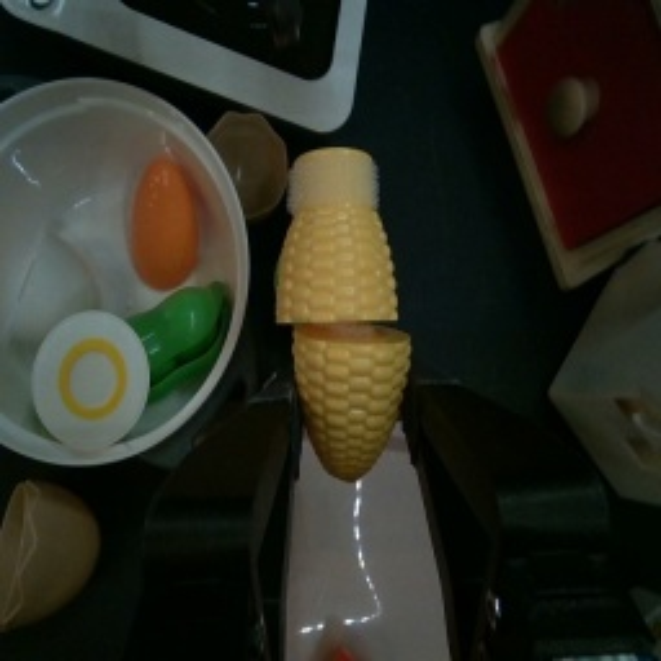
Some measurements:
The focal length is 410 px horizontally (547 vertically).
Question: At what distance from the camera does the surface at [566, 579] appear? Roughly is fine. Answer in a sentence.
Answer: The z-distance from the camera to the surface at [566, 579] is 3 inches.

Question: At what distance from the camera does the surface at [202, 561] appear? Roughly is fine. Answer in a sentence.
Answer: The z-distance from the camera to the surface at [202, 561] is 3 inches.

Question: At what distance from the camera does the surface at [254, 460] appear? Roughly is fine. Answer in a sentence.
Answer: The z-distance from the camera to the surface at [254, 460] is 3 inches.

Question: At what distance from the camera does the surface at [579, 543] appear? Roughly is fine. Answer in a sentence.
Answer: The z-distance from the camera to the surface at [579, 543] is 3 inches.

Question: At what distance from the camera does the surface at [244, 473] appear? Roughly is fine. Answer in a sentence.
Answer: The z-distance from the camera to the surface at [244, 473] is 3 inches.

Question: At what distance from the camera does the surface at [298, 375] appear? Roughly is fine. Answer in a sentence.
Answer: The z-distance from the camera to the surface at [298, 375] is 5 inches.

